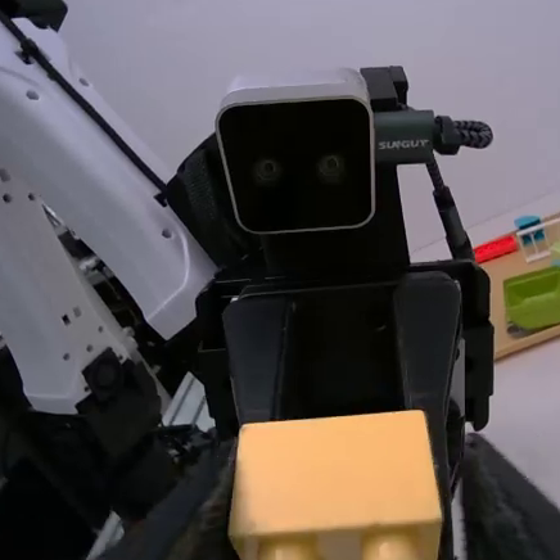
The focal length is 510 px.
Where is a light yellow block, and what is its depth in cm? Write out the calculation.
Pixel: (335, 502)
Edge pixels: (233, 495), (437, 495)
Apparent size = 437 - 233 = 204 px
Actual size: about 3.2 cm
Depth = focal length * actual size / apparent size = 510 * 3.2 / 204 = 8.0 cm
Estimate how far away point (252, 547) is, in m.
0.076
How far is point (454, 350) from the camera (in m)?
0.136
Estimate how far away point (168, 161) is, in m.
0.821
